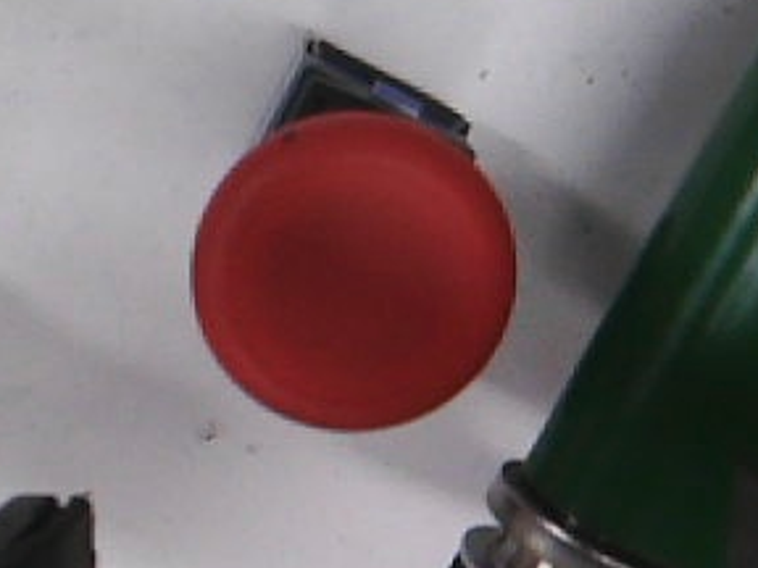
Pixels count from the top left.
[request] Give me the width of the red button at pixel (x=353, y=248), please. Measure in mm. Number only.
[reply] 38
